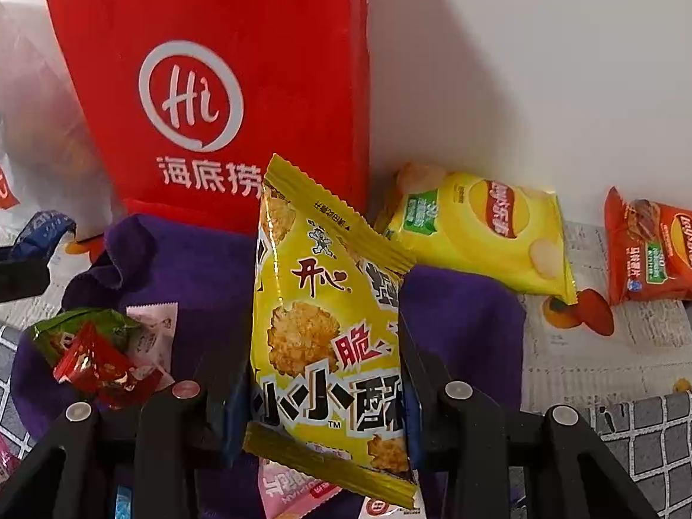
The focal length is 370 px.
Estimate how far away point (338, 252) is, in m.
0.096
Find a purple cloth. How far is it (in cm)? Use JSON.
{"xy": [464, 317], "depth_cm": 24.5}
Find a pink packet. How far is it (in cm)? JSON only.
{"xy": [290, 494], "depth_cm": 15.2}
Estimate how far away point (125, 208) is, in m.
0.348
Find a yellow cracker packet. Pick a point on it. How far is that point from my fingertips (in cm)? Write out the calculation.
Where the fingertips would meet: at (327, 328), depth ≈ 12.9 cm
Yellow cracker packet: at (323, 355), depth ≈ 8.3 cm
Ahead = object depth - fingertip depth = 8.3 - 12.9 = -4.6 cm
Right of the fingertips ≈ -0.1 cm
Down from the fingertips ≈ -0.6 cm
Distance = sqrt(ahead^2 + right^2 + down^2) = sqrt((-4.6)^2 + (-0.1)^2 + (-0.6)^2) = 4.6 cm
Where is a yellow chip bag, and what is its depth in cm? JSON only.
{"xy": [461, 221], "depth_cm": 28.3}
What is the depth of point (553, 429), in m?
0.059
